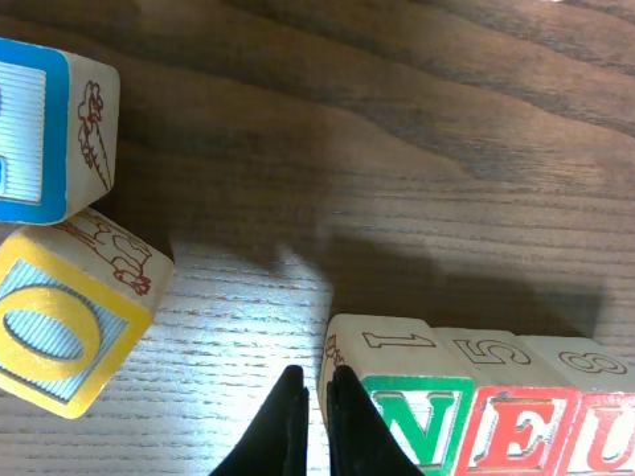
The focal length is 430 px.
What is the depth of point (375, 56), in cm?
10.5
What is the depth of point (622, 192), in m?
0.128
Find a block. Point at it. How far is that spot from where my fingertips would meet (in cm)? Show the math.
Where the fingertips would meet: pixel (309, 390), depth: about 9.5 cm
Block: pixel (50, 321), depth: about 8.1 cm
Forward = object depth - fingertip depth = 8.1 - 9.5 = -1.4 cm
Right of the fingertips: about -4.9 cm
Down from the fingertips: about -1.8 cm
Distance = sqrt(forward^2 + right^2 + down^2) = sqrt((-1.4)^2 + (-4.9)^2 + (-1.8)^2) = 5.4 cm
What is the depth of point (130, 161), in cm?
10.3
